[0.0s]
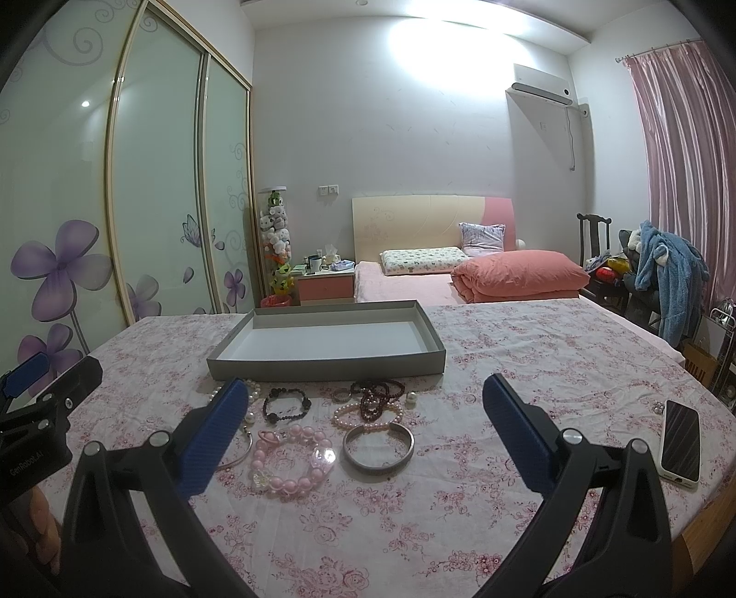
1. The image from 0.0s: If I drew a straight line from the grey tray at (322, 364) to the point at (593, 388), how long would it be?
Close to 361 mm.
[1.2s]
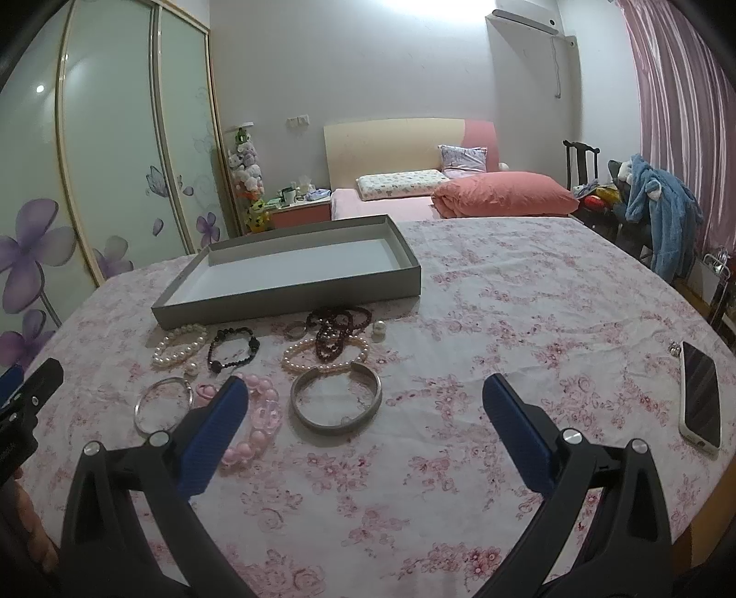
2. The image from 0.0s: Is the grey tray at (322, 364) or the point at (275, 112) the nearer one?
The grey tray at (322, 364) sits closer.
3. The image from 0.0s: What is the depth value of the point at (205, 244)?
I'd estimate 1548 mm.
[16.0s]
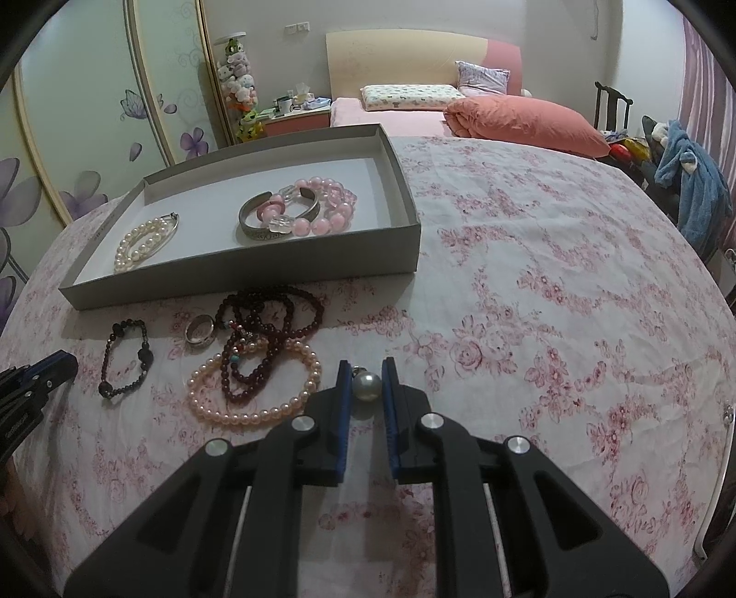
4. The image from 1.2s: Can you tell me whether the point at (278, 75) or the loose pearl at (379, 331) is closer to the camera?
The loose pearl at (379, 331) is closer.
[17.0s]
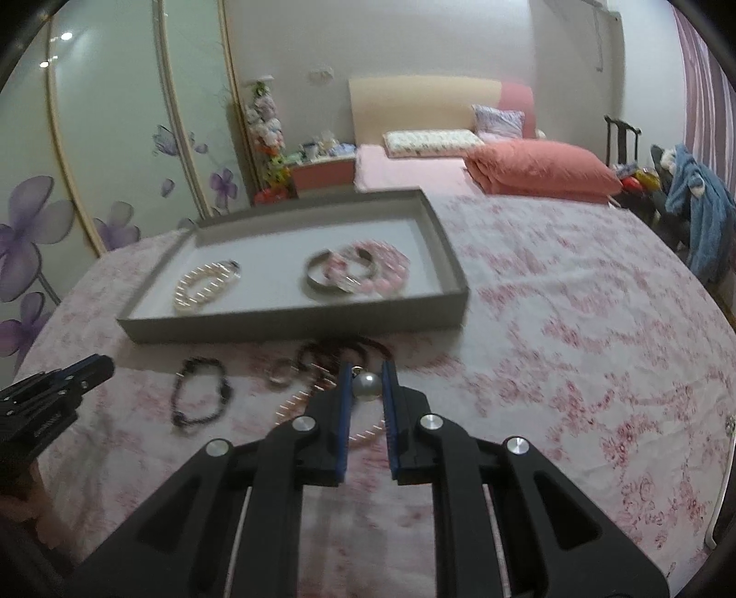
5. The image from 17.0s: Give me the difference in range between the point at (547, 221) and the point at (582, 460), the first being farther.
The point at (547, 221) is 210 mm farther back.
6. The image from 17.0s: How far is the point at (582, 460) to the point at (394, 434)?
My estimate is 137 mm.
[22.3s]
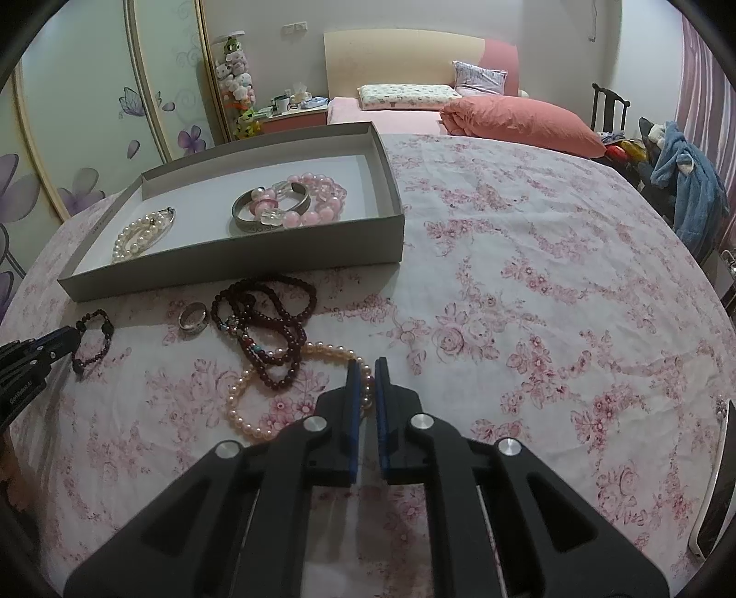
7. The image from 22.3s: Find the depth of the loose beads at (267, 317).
The camera is 148 mm from the loose beads at (267, 317).
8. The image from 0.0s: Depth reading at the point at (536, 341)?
Maybe 410 mm.
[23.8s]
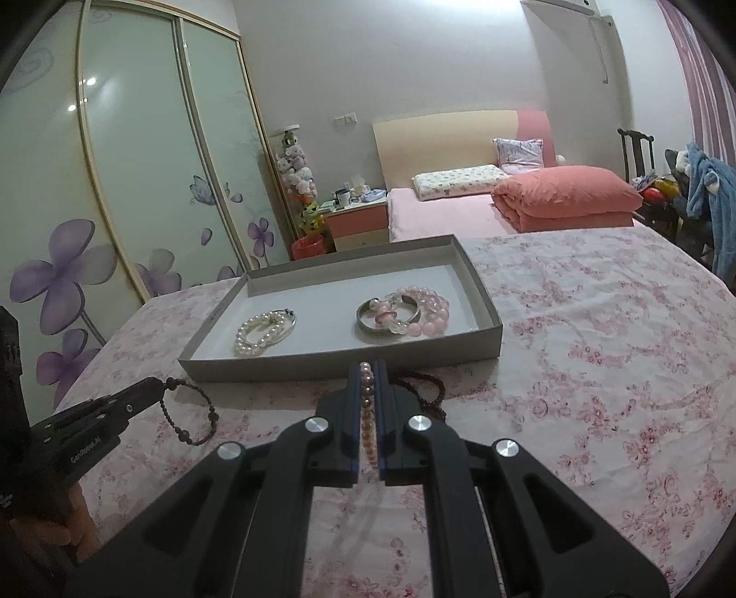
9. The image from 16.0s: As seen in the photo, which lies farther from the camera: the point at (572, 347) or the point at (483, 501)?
Probably the point at (572, 347).
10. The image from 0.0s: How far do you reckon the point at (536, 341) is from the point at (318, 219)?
They're about 2228 mm apart.
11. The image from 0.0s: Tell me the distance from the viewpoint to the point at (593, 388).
Around 269 mm.
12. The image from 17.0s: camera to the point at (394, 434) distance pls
Around 74 mm.
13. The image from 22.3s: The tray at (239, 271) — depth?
Estimated at 166 mm.
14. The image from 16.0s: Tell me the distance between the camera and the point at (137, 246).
That's 219 mm.
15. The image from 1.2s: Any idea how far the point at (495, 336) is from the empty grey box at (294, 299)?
My estimate is 201 mm.
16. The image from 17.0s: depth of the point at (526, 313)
Roughly 204 mm from the viewpoint.
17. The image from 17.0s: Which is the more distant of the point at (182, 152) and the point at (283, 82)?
The point at (283, 82) lies farther out.
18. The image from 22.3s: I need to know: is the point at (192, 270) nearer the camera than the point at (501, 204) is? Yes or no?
Yes
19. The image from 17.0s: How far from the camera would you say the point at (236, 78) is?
Approximately 1532 mm.
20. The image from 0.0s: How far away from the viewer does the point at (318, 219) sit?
Approximately 2377 mm.
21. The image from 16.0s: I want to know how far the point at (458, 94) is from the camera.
The point at (458, 94) sits about 1400 mm away.
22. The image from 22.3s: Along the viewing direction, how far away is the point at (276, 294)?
Its depth is about 164 mm.
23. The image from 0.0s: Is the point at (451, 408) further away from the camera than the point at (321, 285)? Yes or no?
No
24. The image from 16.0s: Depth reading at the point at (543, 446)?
Roughly 97 mm.
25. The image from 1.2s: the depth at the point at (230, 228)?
Somewhere near 2132 mm.
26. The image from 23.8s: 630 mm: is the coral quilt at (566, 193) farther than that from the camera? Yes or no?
Yes
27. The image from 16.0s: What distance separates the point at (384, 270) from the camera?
I'd estimate 164 mm.
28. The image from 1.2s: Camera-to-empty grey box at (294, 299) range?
Approximately 288 mm.
